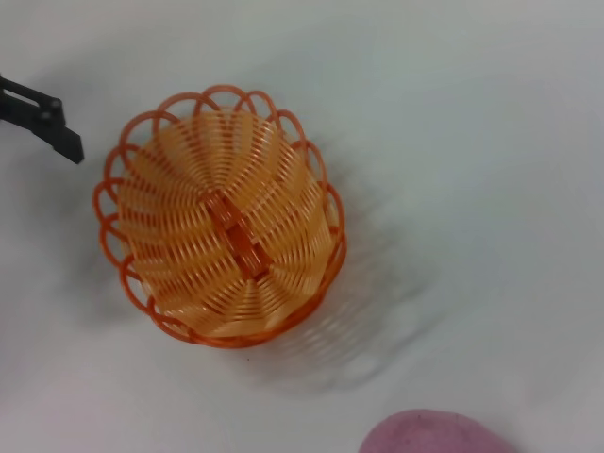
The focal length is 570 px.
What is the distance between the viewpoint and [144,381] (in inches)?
12.05

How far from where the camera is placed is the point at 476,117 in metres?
0.35

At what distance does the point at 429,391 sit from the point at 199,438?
114mm

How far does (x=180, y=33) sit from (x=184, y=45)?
0.059 ft

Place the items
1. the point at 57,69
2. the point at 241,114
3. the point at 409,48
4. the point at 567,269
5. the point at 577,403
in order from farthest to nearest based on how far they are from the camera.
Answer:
the point at 57,69 > the point at 409,48 > the point at 241,114 > the point at 567,269 > the point at 577,403

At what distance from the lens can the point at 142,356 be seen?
1.034 feet

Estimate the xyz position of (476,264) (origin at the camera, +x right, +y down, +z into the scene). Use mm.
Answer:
(86, 19, 295)

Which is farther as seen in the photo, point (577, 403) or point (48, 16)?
point (48, 16)

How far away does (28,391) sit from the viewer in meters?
0.32

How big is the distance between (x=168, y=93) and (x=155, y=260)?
0.17m

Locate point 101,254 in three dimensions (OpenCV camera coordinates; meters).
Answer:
(-0.131, 0.017, 0.363)

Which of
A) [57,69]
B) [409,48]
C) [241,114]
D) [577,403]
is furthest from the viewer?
[57,69]

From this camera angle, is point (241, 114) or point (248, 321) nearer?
point (248, 321)

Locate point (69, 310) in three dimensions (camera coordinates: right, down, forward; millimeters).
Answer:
(-143, 49, 345)

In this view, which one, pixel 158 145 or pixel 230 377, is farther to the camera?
pixel 158 145

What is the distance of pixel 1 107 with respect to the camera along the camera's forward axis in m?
0.33

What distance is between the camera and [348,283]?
0.31 metres

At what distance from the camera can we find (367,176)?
344 mm

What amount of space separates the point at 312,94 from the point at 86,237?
17.8cm

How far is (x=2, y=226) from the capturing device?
1.311 feet

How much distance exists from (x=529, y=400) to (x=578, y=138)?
152 millimetres

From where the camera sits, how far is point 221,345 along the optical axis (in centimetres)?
26.3

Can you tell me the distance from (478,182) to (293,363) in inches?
5.64
